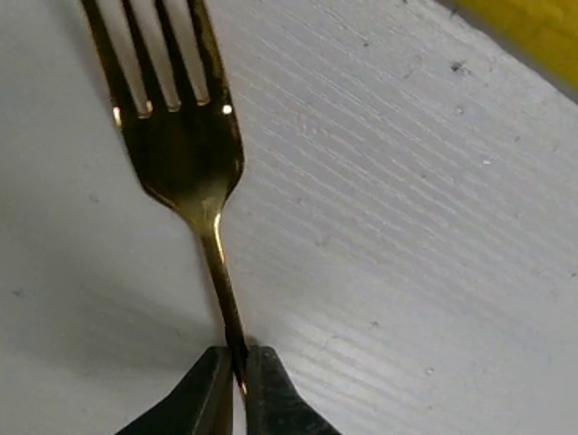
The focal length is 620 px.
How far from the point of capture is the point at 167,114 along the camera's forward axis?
12.8cm

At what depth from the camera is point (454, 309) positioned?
153mm

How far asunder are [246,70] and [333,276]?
5.1 centimetres

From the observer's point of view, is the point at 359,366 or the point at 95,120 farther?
the point at 359,366

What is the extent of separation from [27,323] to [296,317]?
0.207 ft

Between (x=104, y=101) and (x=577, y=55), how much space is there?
96mm

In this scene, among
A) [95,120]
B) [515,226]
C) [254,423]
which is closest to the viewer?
[254,423]

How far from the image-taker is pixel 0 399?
0.470ft

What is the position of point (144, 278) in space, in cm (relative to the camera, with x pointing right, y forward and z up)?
(-3.3, 13.9, -1.4)

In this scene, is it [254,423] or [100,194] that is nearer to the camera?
[254,423]

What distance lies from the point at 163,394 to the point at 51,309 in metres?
0.035

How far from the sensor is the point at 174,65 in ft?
0.413

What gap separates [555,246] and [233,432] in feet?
0.303

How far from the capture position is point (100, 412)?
14.8cm

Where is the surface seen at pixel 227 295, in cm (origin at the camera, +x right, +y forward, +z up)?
(-1.4, 14.3, -1.8)

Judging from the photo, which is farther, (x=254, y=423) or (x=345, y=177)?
(x=345, y=177)

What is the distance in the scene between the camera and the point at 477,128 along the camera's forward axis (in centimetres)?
13.9

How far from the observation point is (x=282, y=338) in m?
0.149

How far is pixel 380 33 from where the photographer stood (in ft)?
0.427

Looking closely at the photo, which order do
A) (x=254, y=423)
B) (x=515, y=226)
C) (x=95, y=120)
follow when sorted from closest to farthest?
(x=254, y=423) → (x=95, y=120) → (x=515, y=226)

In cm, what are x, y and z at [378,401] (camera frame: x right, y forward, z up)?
(2.4, 15.8, -4.8)

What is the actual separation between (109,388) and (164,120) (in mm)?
67

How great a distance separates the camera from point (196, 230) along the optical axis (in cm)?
13.7
